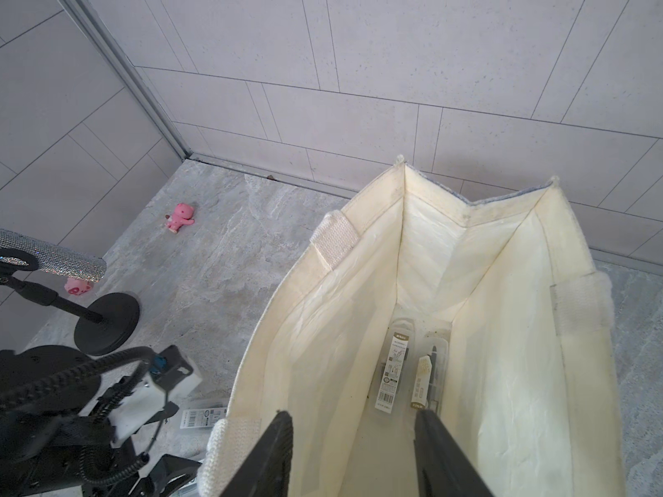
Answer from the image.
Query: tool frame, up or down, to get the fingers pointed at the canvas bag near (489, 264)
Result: down
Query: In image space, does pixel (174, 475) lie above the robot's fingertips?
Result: no
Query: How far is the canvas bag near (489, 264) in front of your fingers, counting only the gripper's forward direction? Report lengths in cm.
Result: 23 cm
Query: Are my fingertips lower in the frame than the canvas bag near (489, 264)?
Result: yes
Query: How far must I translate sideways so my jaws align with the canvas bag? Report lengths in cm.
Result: 16 cm to the right
